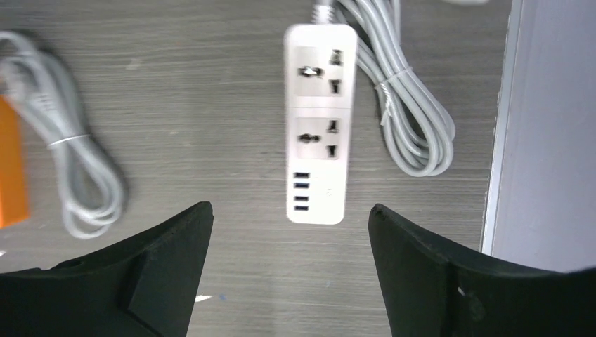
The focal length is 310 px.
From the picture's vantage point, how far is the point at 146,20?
27.2cm

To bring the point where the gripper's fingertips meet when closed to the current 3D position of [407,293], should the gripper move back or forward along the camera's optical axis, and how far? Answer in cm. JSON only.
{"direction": "back", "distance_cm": 5.1}

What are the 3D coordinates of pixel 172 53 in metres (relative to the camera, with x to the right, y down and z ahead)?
(-0.111, -0.108, 0.276)

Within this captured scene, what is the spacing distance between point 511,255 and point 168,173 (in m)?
0.340

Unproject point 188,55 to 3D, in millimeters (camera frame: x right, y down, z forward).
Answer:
(-96, -106, 275)

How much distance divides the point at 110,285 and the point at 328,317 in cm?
29.2

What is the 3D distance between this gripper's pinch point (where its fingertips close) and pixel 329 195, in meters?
0.107

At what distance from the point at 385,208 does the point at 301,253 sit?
0.618ft

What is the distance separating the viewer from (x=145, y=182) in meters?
0.305

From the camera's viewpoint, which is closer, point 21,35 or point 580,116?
point 580,116

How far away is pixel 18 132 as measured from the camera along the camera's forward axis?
0.306 m

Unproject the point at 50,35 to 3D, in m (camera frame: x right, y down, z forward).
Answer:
(-0.230, -0.129, 0.283)

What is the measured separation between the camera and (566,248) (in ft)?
0.910

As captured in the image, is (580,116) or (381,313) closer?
(580,116)

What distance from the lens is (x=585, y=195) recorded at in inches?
10.49

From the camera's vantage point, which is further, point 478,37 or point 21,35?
point 21,35

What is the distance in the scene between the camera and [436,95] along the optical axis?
0.263 meters

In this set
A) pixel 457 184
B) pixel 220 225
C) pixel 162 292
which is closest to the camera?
pixel 162 292

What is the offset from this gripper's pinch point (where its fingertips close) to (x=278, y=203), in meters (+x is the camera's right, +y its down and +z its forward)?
(-0.012, 0.013, 0.148)

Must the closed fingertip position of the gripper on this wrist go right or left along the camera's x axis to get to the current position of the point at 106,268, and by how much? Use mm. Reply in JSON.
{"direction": "left", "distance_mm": 40}

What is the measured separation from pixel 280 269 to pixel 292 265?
13 millimetres

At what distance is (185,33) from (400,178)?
0.237 m

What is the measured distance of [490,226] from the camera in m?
0.283

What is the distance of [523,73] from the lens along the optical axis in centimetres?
25.2

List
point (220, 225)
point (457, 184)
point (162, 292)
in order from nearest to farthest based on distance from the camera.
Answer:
1. point (162, 292)
2. point (457, 184)
3. point (220, 225)

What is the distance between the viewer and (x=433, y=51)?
25.6 centimetres

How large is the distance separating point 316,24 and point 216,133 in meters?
0.137
